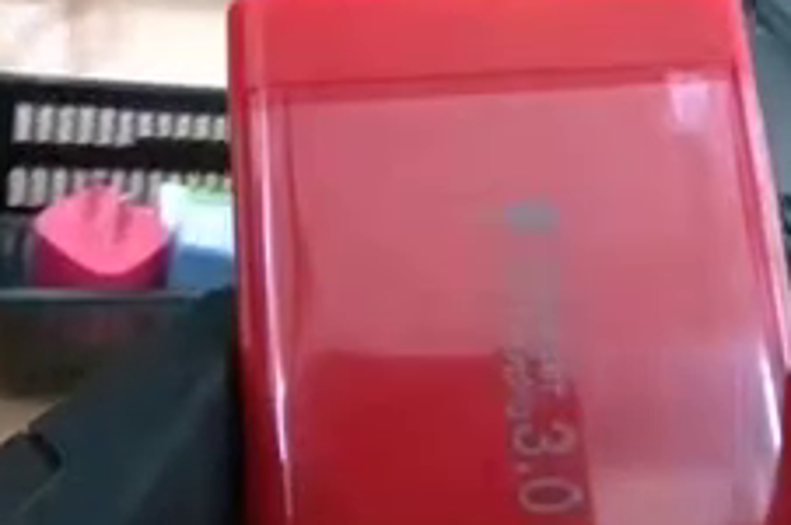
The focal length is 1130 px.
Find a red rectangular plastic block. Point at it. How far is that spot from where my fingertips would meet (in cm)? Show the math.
Where the fingertips would meet: at (508, 335), depth ≈ 10.9 cm
Red rectangular plastic block: at (526, 418), depth ≈ 8.8 cm
Forward = object depth − fingertip depth = 8.8 − 10.9 = -2.1 cm
Right of the fingertips ≈ -0.1 cm
Down from the fingertips ≈ 0.3 cm
Straight-line distance = √(forward² + right² + down²) = √((-2.1)² + (-0.1)² + 0.3²) = 2.1 cm
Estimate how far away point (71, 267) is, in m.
0.33
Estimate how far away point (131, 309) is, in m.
0.31
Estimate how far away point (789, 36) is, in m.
3.02
